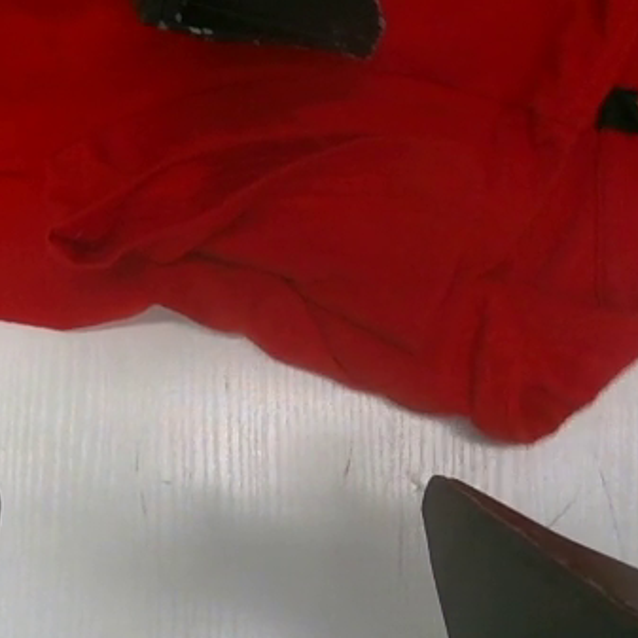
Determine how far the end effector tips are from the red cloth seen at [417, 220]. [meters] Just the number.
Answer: 0.173
